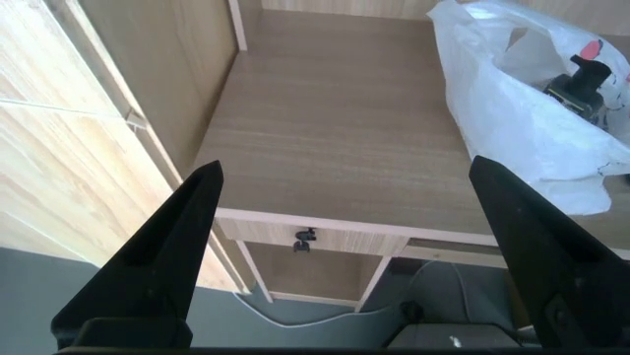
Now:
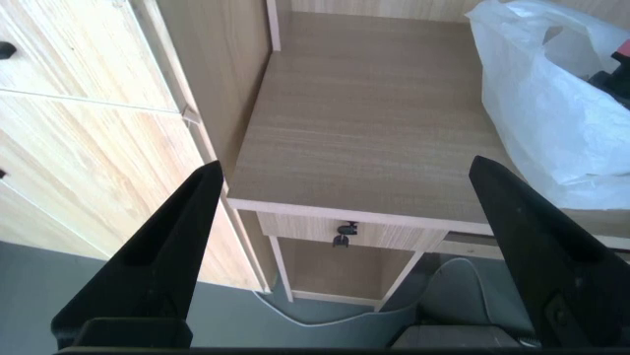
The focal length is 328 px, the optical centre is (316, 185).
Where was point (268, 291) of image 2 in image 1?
[247, 292]
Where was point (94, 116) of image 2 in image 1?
[37, 120]
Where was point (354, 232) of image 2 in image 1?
[313, 237]
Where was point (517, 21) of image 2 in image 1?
[470, 23]
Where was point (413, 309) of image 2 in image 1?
[397, 309]
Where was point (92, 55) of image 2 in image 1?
[20, 58]
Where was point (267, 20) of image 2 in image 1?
[231, 19]
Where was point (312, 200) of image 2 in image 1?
[266, 206]
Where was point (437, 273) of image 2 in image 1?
[417, 275]
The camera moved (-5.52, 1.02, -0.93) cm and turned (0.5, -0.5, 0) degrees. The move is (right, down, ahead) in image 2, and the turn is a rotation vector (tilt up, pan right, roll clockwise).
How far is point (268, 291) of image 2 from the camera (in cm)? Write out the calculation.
In image 1: (247, 292)
Lens distortion: small
With the camera's turn undone = (247, 292) rotated by (-0.5, 0.5, 0) degrees = (250, 295)
Disparity in x = 250 - 268 = -18 px
Pixels from centre = 250 - 316 = -66 px
Depth = (focal length * move right - pixels from centre * move ahead) / disparity = (328 * (-5.52) - (-66) * (-0.93)) / (-18) = (-1810.56 - 61.38) / (-18) = -1871.94 / (-18) = 104.0 cm
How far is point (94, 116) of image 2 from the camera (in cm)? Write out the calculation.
In image 1: (37, 120)
Lens distortion: small
With the camera's turn undone = (37, 120) rotated by (-0.5, 0.5, 0) degrees = (42, 123)
Disparity in x = 42 - 94 = -52 px
Pixels from centre = 42 - 316 = -274 px
Depth = (focal length * move right - pixels from centre * move ahead) / disparity = (328 * (-5.52) - (-274) * (-0.93)) / (-52) = (-1810.56 - 254.82) / (-52) = -2065.38 / (-52) = 39.7 cm
